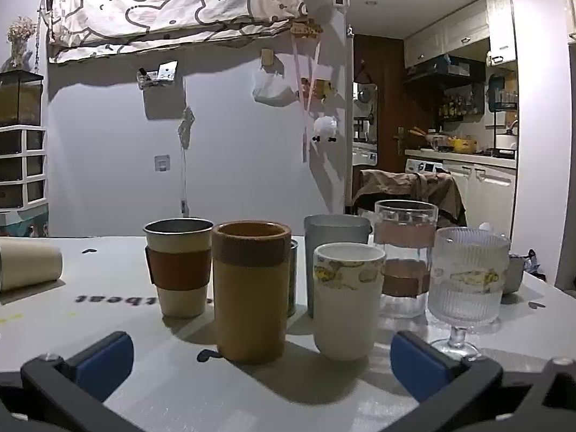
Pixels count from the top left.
Prompt: Which side edge of the image does the sleeved cup at (179, 273) manage to be nearer to than the white mug, left or right?
a) left
b) right
Response: a

Prompt: Moving the sleeved cup at (179, 273) only sideways to close the gap with the white mug, does it go left or right?
a) left
b) right
Response: b

